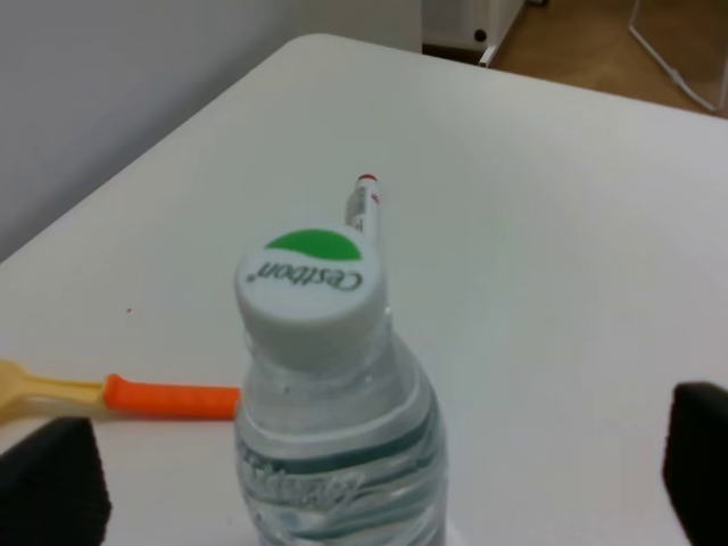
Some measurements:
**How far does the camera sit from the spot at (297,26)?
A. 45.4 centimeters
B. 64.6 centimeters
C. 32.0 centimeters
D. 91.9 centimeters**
B.

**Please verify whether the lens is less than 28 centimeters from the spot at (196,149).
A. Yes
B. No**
B.

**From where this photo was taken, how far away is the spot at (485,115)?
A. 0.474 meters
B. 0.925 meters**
A.

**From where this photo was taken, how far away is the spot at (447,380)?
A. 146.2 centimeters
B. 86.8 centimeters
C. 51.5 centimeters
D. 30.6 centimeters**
D.

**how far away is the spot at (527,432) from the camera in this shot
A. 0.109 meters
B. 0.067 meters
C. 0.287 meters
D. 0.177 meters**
C.

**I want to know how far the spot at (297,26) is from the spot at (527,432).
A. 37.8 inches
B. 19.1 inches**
B.

